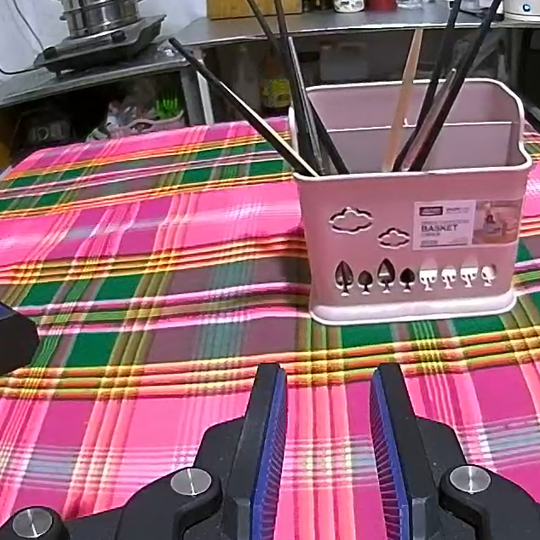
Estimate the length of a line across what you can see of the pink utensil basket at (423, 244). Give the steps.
True size ≈ 13.9 cm
Opposite edges: (300, 206), (524, 195)
Apparent size = √((524 − 300)² + (206 − 195)²) = 224 px
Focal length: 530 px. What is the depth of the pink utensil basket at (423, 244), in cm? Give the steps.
Depth = focal length × true size / apparent size = 530 × 13.9 / 224 = 32.9 cm
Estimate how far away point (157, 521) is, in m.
0.069
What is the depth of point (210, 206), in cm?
52.0
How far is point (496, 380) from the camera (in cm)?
30.1
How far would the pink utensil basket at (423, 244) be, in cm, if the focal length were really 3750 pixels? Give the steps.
Depth = focal length × true size / apparent size = 3750 × 13.9 / 224 = 232.7 cm
